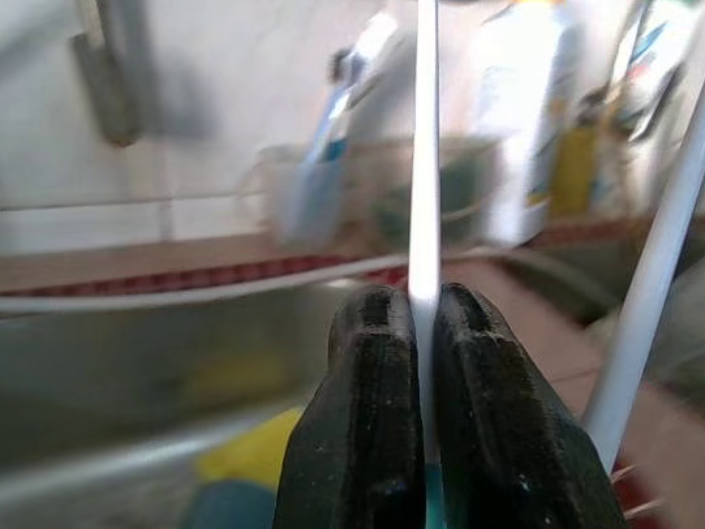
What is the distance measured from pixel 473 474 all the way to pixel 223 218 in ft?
1.427

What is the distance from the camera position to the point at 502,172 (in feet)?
1.506

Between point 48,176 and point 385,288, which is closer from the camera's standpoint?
point 385,288

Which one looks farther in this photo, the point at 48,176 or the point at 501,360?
the point at 48,176

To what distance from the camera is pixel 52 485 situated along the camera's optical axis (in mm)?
397

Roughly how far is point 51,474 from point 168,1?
14.15 inches

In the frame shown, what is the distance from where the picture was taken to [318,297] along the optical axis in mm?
424

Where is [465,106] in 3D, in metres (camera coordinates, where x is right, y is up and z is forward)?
(0.105, 0.147, 0.483)

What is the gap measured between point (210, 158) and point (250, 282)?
117 mm

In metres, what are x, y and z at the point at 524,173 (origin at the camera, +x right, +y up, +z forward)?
(0.150, 0.079, 0.452)

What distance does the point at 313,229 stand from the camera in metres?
0.437

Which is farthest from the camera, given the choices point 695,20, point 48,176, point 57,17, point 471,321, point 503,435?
point 695,20

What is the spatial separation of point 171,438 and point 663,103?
550mm

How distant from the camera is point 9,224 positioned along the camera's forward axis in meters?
0.413

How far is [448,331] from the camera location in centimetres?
8.1

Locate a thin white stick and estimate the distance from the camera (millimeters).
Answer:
[426,129], 114 millimeters

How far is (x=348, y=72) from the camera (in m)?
0.370

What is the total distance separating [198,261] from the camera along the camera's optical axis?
43.2 cm
